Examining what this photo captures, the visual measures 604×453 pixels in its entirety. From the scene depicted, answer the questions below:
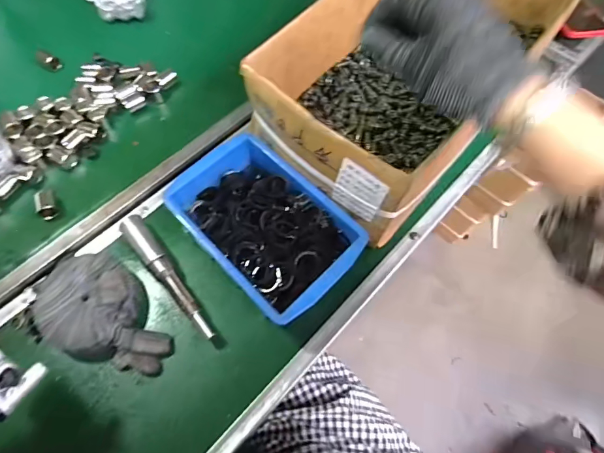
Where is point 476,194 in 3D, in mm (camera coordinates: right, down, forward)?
(508, -99, 1182)

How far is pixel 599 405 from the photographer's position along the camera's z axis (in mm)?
983

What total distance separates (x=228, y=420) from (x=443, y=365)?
90.4cm

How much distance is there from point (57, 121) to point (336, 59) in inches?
15.77

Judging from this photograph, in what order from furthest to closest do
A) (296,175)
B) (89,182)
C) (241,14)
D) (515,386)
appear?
(515,386) → (241,14) → (89,182) → (296,175)

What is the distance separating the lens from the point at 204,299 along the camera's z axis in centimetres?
44.8

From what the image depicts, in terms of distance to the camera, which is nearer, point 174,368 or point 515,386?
point 174,368

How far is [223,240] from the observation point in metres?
0.429

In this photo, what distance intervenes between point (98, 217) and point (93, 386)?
189 millimetres

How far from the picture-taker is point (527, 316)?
44.88 inches

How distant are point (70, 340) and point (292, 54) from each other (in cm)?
39.0

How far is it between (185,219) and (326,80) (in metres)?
0.293

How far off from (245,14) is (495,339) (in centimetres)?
110.8

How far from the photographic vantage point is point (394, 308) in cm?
119.2

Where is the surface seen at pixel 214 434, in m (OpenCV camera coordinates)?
(-0.087, 0.200, 0.389)

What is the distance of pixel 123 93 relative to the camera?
52.6 centimetres

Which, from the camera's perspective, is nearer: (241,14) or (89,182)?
(89,182)

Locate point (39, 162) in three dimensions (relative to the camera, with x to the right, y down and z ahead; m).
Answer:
(-0.351, -0.085, 0.481)

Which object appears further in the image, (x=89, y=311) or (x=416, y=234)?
(x=416, y=234)

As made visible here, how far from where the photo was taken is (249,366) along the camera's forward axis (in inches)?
16.25

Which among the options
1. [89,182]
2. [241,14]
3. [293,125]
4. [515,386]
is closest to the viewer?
[293,125]

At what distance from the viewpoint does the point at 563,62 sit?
24.78 inches

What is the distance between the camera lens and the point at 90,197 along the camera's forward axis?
1.614ft
